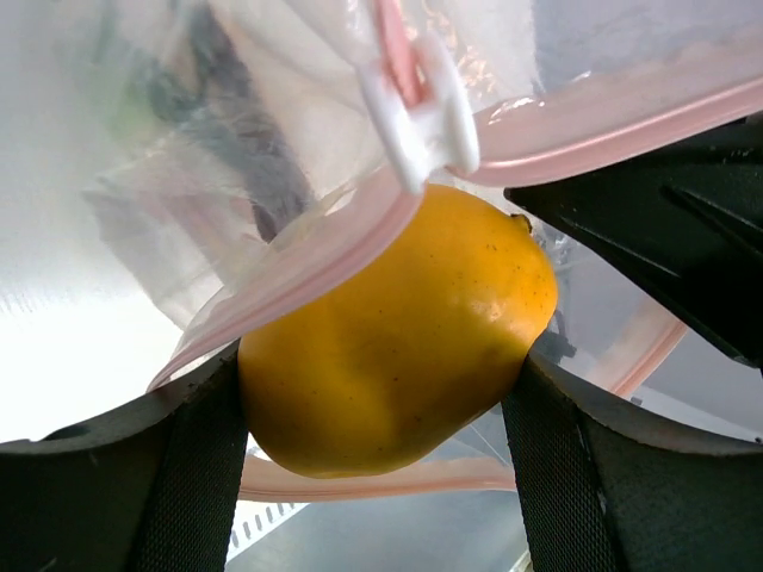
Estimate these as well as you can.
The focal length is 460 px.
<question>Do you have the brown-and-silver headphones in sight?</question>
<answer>no</answer>
